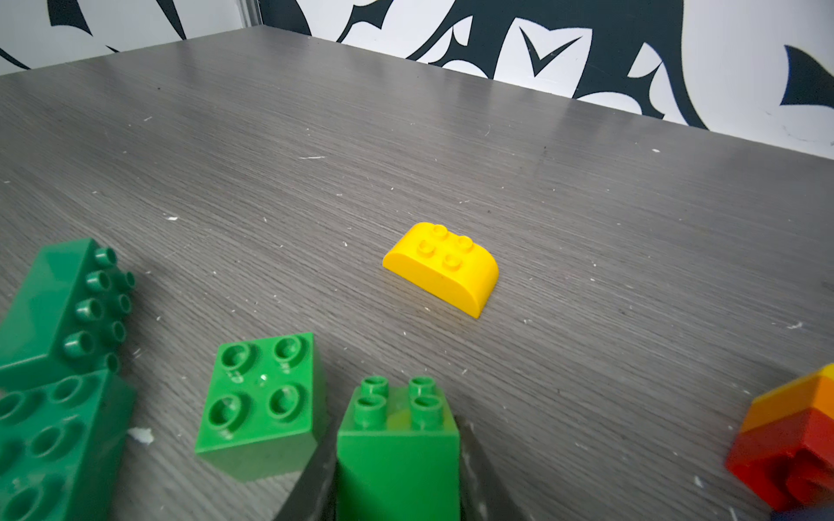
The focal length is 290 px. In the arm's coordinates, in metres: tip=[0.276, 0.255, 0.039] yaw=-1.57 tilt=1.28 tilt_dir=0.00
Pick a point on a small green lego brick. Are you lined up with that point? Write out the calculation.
Small green lego brick: at (265, 413)
Spot straight below the gripper: (405, 429)
Gap right in the picture ~ -0.043 m
Gap up in the picture ~ 0.000 m
Picture right, in the arm's axes = (cos(yaw), sin(yaw)) = (cos(-1.57), sin(-1.57)) = (0.001, -1.000)
Picture up, in the arm's axes = (-sin(yaw), cos(yaw)) = (1.000, 0.001)
Move = gap right * picture right + gap up * picture up = -0.043 * (0.001, -1.000) + 0.000 * (1.000, 0.001) = (0.000, 0.043) m
Target = tip + move = (0.276, 0.255) + (0.000, 0.043) = (0.276, 0.298) m
Distance to move = sqrt(0.000**2 + 0.043**2) = 0.043 m
Lined up (within 0.02 m)? 0.043 >= 0.02, so no
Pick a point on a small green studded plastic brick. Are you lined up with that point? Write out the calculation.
Small green studded plastic brick: at (62, 330)
Spot straight below the gripper: (405, 429)
Gap right in the picture ~ -0.127 m
Gap up in the picture ~ 0.026 m
Picture right, in the arm's axes = (cos(yaw), sin(yaw)) = (cos(-1.57), sin(-1.57)) = (0.001, -1.000)
Picture up, in the arm's axes = (-sin(yaw), cos(yaw)) = (1.000, 0.001)
Move = gap right * picture right + gap up * picture up = -0.127 * (0.001, -1.000) + 0.026 * (1.000, 0.001) = (0.026, 0.127) m
Target = tip + move = (0.276, 0.255) + (0.026, 0.127) = (0.302, 0.382) m
Distance to move = sqrt(0.026**2 + 0.127**2) = 0.130 m
Lined up (within 0.02 m)? 0.130 >= 0.02, so no
